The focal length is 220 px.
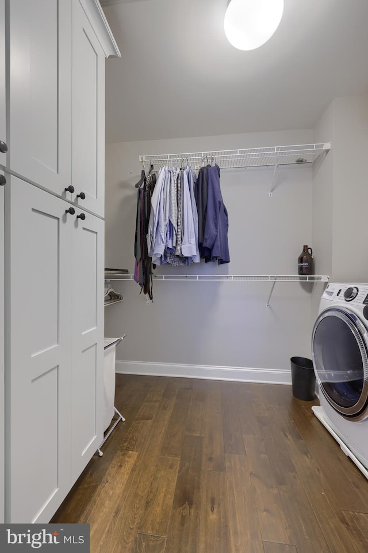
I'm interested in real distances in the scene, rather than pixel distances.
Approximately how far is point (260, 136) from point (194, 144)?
64cm

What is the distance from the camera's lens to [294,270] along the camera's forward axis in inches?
84.4

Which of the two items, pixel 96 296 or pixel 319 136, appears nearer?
pixel 96 296

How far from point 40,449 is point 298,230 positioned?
7.66ft

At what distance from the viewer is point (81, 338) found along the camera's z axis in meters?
1.01

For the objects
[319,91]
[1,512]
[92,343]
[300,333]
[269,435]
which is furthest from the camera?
[300,333]

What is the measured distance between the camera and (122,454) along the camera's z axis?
4.17ft

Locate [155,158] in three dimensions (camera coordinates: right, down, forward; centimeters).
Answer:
(-29, -120, 226)

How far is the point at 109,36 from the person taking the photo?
115 centimetres

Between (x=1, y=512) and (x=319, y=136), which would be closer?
(x=1, y=512)

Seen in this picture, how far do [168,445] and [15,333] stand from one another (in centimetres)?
116

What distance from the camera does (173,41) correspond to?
4.35ft

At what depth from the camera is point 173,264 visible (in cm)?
190

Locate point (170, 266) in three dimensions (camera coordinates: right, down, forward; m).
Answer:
(-0.14, -0.10, 2.26)

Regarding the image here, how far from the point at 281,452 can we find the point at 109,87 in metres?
2.69

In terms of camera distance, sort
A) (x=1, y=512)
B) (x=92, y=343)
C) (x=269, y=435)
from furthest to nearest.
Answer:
(x=269, y=435) > (x=92, y=343) > (x=1, y=512)

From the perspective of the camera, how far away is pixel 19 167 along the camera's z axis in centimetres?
66

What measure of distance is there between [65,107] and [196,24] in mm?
974

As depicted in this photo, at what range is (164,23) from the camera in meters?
1.23

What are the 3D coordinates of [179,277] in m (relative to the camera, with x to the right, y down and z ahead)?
(-0.05, 0.01, 2.26)

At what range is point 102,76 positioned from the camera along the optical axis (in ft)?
3.92

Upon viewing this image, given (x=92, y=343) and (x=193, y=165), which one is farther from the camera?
(x=193, y=165)

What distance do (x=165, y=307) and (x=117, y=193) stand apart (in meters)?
1.31
